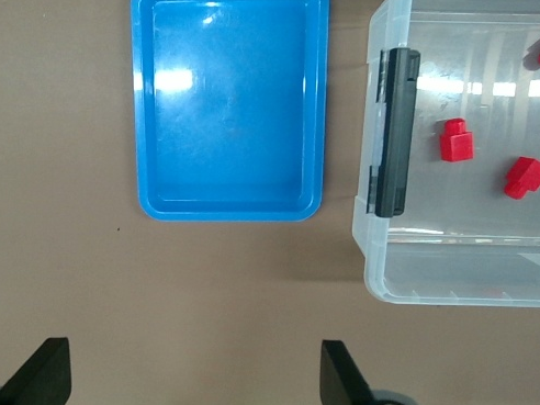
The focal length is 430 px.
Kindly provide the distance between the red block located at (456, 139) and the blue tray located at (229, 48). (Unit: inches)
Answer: 13.3 in
